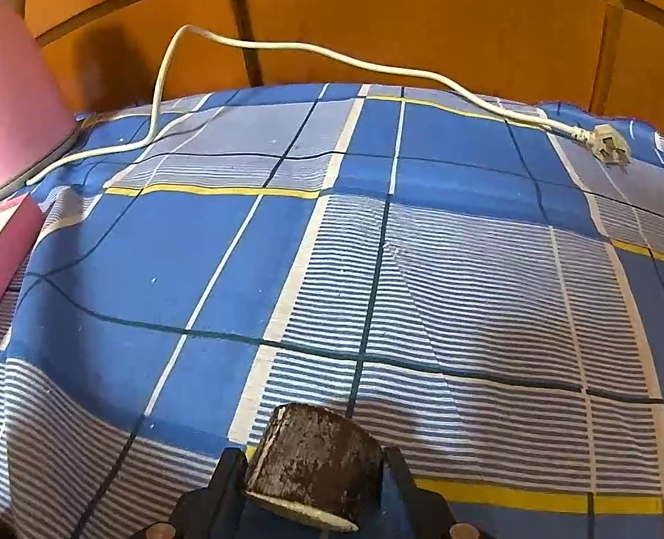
Operator: How far is the point at (43, 232) beyond the point at (466, 350) as seen from the camera? Reply in plain English.
Robot: The depth of the point at (43, 232) minus the depth of the point at (466, 350) comes out to 5.5 cm.
Operator: What is the Euclidean distance between the point at (156, 486) and the point at (466, 350)? Reply in plain English.
Robot: Taking depth into account, the point at (156, 486) and the point at (466, 350) are 12.8 cm apart.
Operator: Is the gap between the camera and the point at (247, 181) smaller than 10 cm? Reply YES or NO.
Robot: NO
